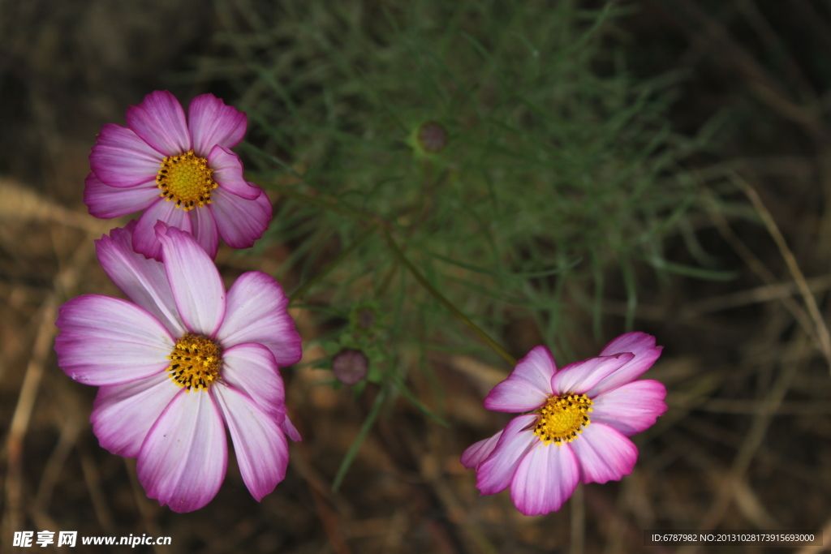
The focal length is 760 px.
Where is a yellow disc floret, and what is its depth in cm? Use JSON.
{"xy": [185, 180], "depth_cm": 20.3}
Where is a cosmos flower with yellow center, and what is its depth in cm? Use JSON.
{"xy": [177, 173], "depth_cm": 20.4}
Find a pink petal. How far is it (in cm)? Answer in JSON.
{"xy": [184, 453], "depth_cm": 20.7}
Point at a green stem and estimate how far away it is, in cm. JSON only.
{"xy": [447, 302], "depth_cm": 20.6}
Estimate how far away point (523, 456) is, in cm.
21.7
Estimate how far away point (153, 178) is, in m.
0.211
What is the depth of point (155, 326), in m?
0.208
